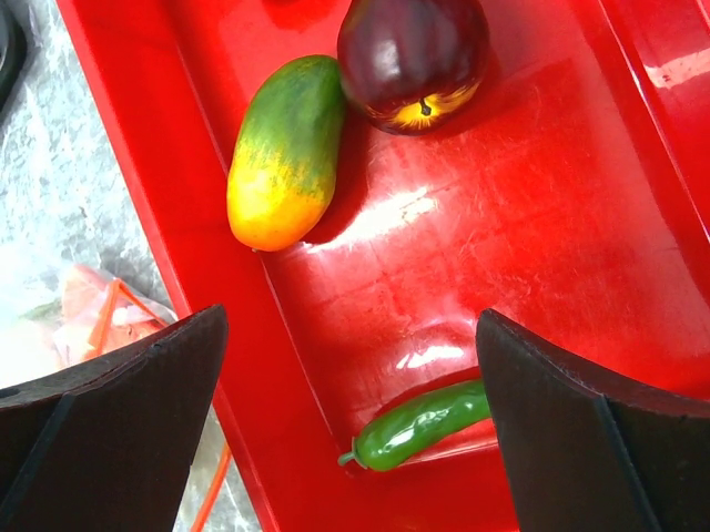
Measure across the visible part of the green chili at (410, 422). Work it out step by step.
Real span ≈ 2.9 cm
Endpoints: (401, 403), (424, 449)
Span in the image = sqrt((424 - 401)^2 + (449 - 403)^2) = 51 px
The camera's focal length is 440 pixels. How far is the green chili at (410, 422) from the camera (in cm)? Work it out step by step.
Distance = focal length * real span / span in the image = 440 * 2.9 / 51 = 25.0 cm
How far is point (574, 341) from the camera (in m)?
0.238
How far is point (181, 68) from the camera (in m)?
0.322
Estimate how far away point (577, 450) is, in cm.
7.8
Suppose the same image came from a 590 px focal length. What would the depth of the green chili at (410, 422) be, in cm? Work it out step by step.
Distance = focal length * real span / span in the image = 590 * 2.9 / 51 = 33.5 cm
